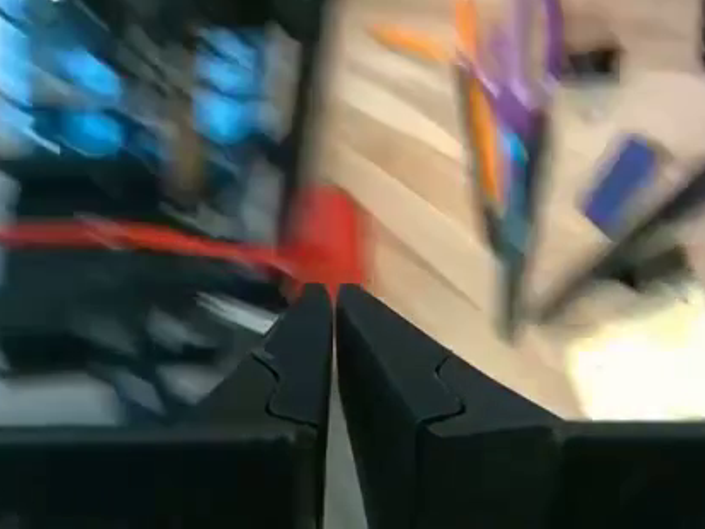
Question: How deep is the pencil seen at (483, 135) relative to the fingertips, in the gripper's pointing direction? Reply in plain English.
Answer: Looking down the gripper's axis, the fingertips are behind the pencil seen at (483, 135) by 0.28 m.

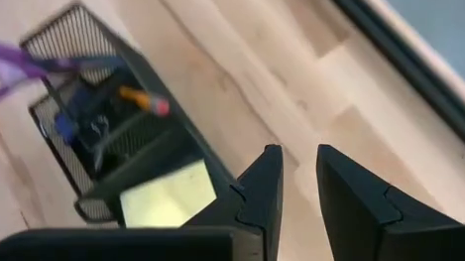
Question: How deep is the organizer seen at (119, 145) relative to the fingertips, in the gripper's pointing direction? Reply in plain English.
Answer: Looking down the gripper's axis, the fingertips are behind the organizer by 0.16 m.

